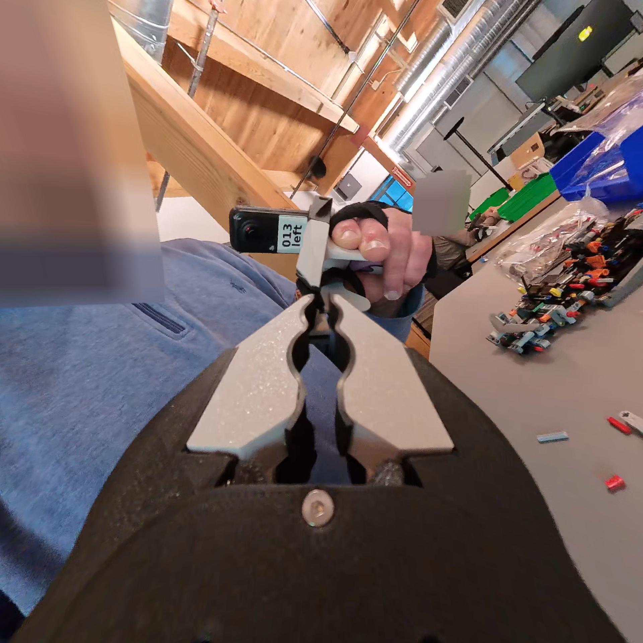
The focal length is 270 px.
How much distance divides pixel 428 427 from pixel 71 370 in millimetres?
271

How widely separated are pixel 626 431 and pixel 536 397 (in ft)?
0.29

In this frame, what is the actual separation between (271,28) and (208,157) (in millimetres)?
2871

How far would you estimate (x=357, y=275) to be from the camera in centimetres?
24.8

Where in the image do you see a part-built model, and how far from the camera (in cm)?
(556, 295), 33.2 cm

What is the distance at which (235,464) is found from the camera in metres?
0.06

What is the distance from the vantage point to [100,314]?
0.834 ft

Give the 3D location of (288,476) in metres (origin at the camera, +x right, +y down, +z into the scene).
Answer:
(-0.031, 0.146, 0.255)

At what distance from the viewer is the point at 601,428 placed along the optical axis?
0.22 metres

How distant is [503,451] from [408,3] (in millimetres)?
5472

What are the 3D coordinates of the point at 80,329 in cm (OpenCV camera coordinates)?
(-21.4, 0.7, 24.0)

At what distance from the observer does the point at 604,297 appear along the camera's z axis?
0.30 meters

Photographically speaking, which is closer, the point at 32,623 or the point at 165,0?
the point at 32,623

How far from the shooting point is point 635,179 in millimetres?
377

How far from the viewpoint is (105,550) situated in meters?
0.05

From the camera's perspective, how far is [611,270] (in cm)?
32.9

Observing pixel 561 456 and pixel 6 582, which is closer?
pixel 6 582

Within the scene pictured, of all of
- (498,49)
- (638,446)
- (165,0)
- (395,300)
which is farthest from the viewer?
(498,49)
